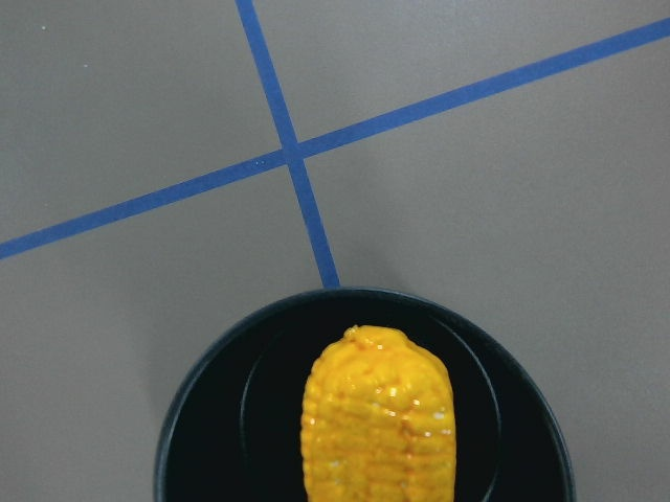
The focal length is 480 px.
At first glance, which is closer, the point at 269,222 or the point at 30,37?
the point at 269,222

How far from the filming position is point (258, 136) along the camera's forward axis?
29.6cm

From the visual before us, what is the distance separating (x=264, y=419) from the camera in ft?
0.925

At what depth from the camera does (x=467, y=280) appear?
28.1cm

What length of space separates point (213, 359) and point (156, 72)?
19.2 cm

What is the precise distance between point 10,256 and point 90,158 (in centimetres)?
8.4

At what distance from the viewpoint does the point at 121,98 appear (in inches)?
12.10

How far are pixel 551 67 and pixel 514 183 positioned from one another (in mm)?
69

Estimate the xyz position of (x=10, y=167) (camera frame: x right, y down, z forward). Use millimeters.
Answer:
(-213, -54, 316)

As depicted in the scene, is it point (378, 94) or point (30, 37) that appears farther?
point (30, 37)

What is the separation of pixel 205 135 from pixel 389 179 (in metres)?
0.118

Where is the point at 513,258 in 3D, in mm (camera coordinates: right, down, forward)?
(102, 6, 278)

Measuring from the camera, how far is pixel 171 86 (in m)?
0.303

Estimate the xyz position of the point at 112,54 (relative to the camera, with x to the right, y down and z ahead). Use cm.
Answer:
(-14.3, -12.5, 30.9)

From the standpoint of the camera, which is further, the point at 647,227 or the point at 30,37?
the point at 30,37

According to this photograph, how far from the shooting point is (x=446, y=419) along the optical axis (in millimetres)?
176

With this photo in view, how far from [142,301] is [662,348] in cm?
30.6

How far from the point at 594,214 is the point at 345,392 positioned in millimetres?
186

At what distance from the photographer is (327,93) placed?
291mm

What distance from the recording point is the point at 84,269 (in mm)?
309

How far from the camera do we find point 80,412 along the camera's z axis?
309 mm
